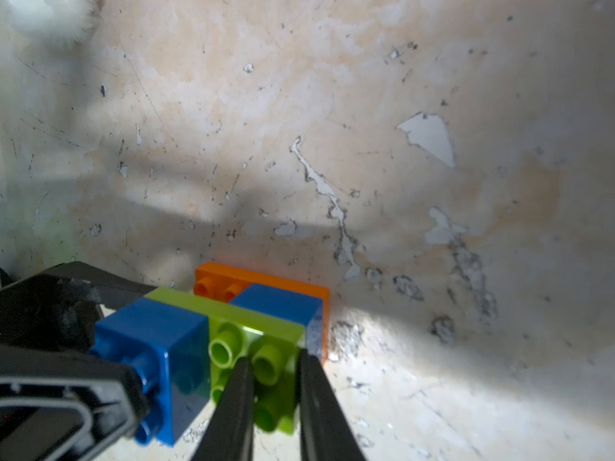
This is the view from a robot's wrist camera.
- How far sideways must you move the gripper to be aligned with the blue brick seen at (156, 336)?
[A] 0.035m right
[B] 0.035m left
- B
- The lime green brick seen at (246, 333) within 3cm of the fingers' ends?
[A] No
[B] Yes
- B
